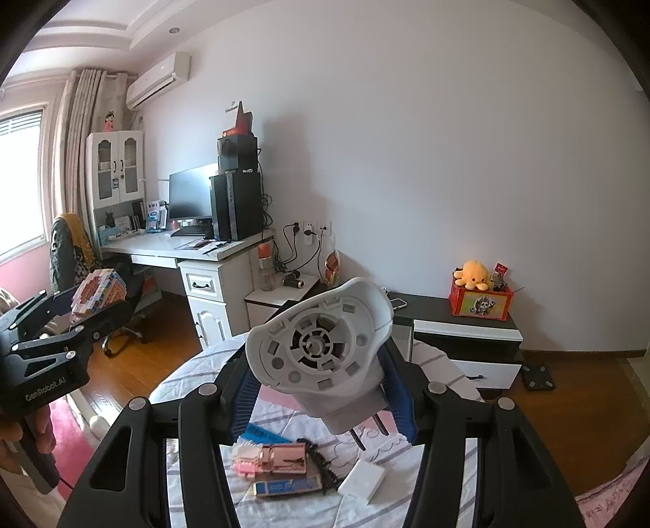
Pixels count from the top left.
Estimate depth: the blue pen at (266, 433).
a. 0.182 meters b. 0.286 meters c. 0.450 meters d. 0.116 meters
b
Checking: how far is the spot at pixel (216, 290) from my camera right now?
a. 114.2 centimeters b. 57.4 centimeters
a
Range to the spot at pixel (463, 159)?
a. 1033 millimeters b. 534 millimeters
a
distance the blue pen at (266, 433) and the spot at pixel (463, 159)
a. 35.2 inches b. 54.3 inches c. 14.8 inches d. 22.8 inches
b
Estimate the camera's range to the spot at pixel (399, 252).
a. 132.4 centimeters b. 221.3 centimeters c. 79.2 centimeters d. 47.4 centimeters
a
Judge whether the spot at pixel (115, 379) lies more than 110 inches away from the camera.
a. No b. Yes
a
